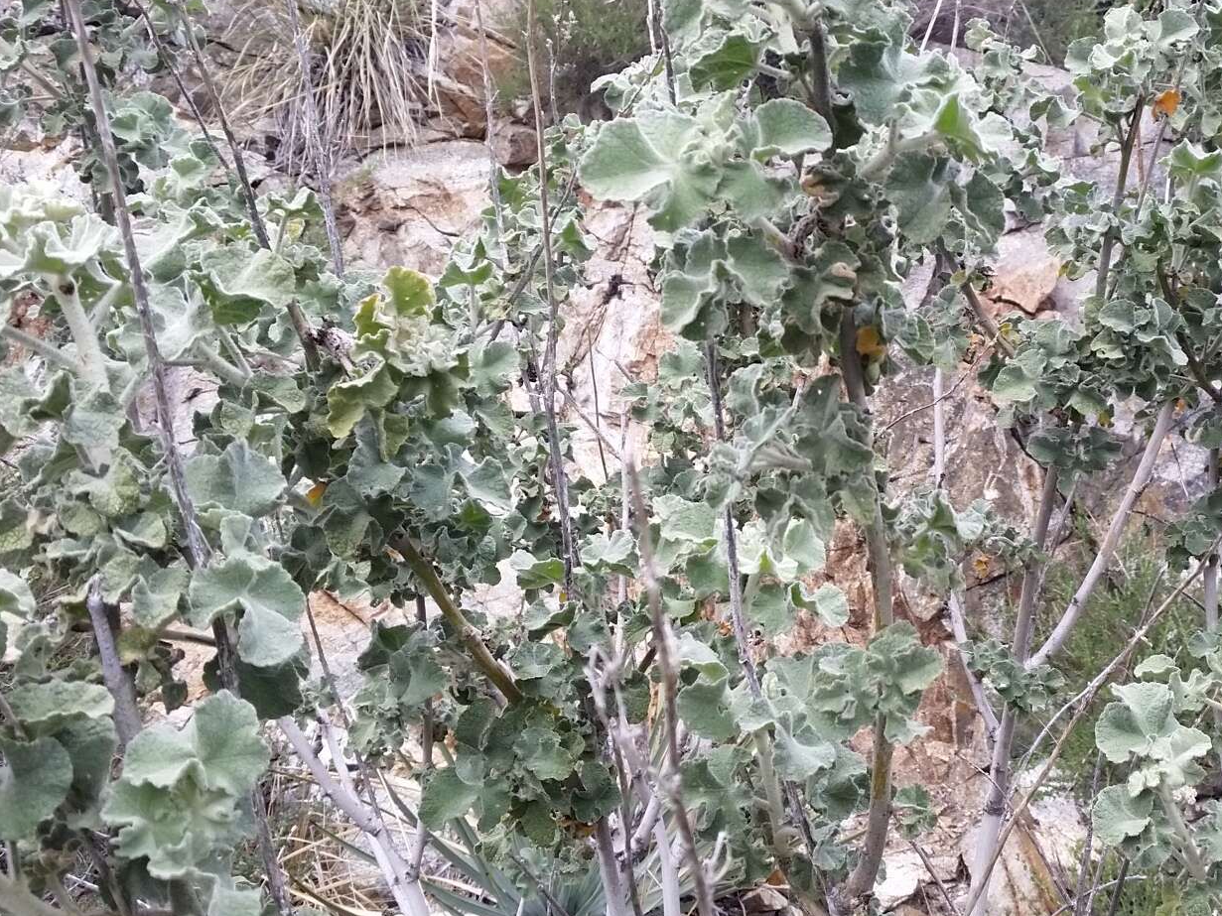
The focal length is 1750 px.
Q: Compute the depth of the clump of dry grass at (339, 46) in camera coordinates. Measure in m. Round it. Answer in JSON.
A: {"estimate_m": 3.6}
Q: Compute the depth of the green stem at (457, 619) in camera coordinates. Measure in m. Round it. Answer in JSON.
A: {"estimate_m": 1.3}
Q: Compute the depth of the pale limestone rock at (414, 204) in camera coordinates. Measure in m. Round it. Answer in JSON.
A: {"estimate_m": 3.2}
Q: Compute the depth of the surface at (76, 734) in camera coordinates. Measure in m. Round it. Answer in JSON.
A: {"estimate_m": 1.2}
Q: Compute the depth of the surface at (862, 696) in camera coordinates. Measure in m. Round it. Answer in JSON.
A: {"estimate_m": 1.3}
